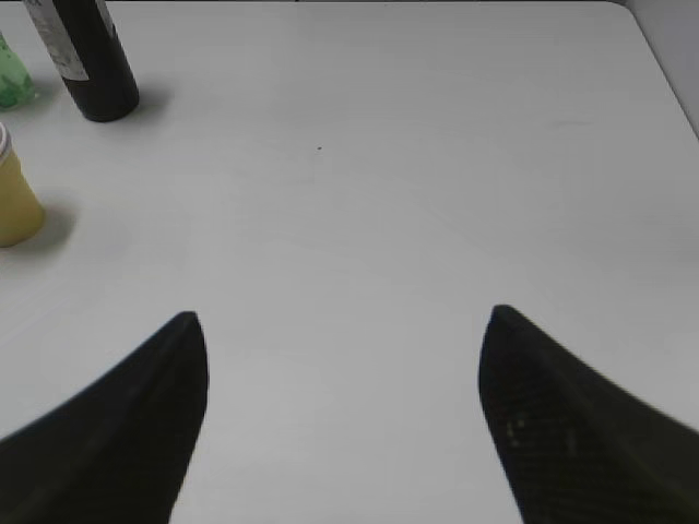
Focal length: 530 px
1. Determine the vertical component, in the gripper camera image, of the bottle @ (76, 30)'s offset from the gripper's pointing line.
Shift 4.8cm up to line up.
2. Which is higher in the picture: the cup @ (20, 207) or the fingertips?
The cup @ (20, 207) is higher in the picture.
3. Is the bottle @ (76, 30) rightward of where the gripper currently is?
no
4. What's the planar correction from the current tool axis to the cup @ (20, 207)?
Go 24.3cm left and 7.3cm down.
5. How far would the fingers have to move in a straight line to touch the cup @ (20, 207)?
The cup @ (20, 207) is 38.6cm away.
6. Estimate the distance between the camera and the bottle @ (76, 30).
It's 44.4cm away.
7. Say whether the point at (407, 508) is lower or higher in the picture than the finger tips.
The point at (407, 508) is lower in the picture.
